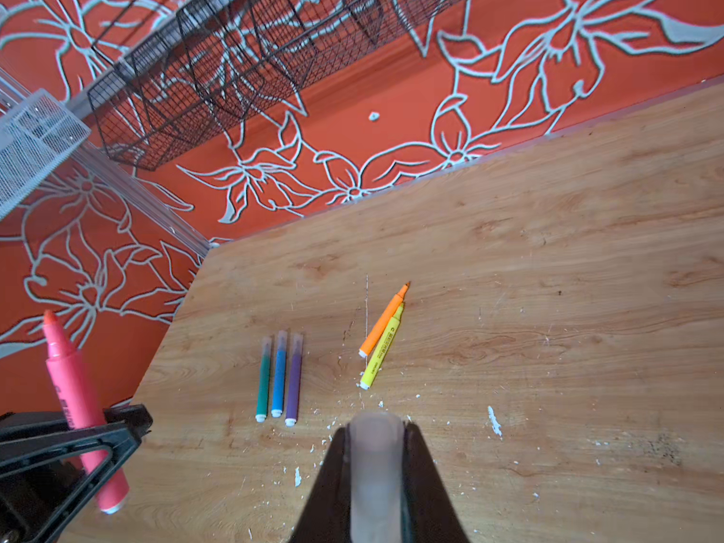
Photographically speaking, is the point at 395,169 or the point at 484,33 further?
the point at 395,169

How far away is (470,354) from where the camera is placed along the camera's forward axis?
0.39m

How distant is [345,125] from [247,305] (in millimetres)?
393

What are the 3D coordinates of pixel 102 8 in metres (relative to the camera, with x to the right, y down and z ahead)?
(-0.406, -0.387, 0.507)

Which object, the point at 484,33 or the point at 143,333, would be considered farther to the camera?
the point at 143,333

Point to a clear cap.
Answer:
(374,476)

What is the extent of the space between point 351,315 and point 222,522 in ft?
0.99

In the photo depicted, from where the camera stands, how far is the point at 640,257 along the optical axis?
0.35m

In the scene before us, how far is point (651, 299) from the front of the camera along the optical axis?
323 millimetres

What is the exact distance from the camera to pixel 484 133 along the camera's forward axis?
0.56m

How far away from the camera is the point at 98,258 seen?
738mm

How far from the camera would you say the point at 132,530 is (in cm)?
51.2

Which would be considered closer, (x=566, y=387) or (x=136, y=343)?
(x=566, y=387)

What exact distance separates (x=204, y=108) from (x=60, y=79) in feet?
0.90

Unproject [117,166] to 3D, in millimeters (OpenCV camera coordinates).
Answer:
(-569, -230, 769)

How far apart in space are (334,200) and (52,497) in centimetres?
62.5

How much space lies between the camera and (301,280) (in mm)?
642

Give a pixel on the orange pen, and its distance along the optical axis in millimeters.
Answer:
(381, 327), 467 millimeters

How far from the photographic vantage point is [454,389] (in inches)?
14.92

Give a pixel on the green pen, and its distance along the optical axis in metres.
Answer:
(264,382), 0.526 metres
